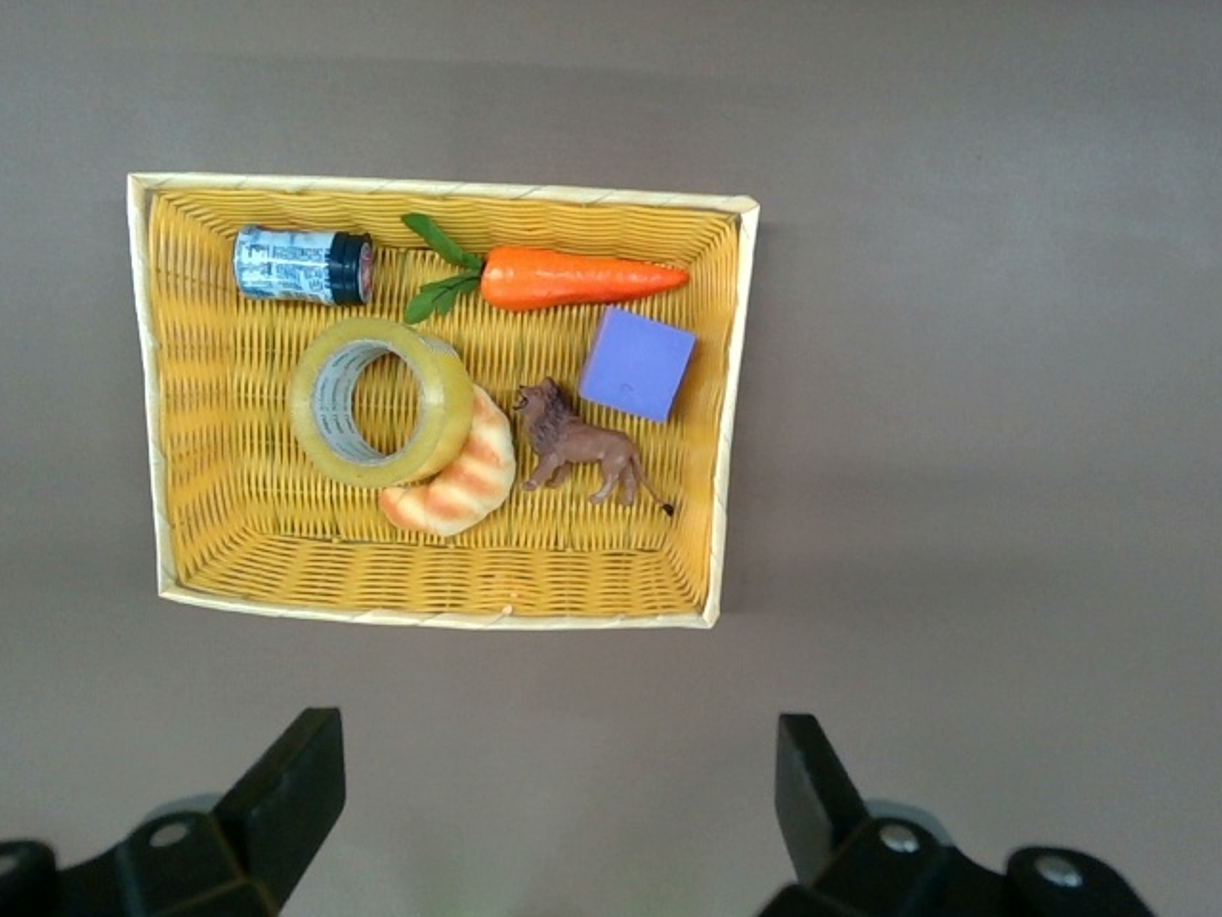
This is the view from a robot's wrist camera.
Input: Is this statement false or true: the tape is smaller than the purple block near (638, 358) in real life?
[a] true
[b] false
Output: [b] false
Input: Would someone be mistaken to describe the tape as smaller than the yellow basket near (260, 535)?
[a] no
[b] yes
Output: [a] no
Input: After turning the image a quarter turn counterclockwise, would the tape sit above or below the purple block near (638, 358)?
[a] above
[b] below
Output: [b] below
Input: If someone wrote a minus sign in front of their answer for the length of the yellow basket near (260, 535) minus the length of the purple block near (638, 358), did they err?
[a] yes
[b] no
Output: [a] yes
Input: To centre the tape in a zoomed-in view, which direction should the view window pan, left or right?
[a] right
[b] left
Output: [b] left
